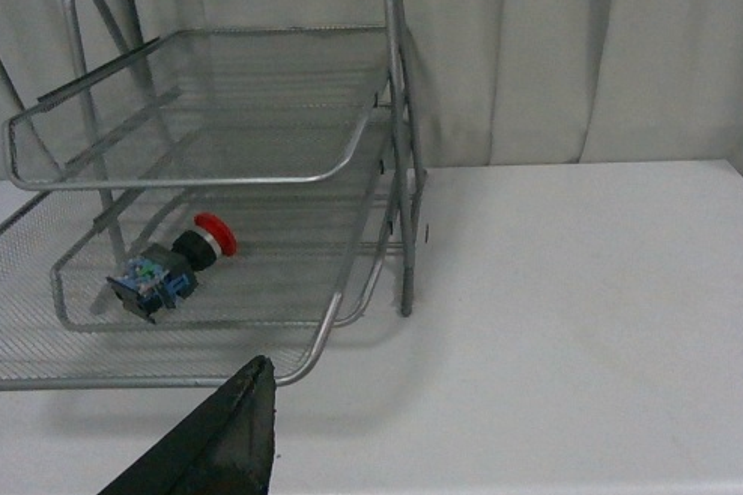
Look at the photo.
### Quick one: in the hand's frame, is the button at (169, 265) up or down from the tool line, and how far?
down 6.1 inches

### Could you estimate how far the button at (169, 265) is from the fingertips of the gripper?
14.2 inches

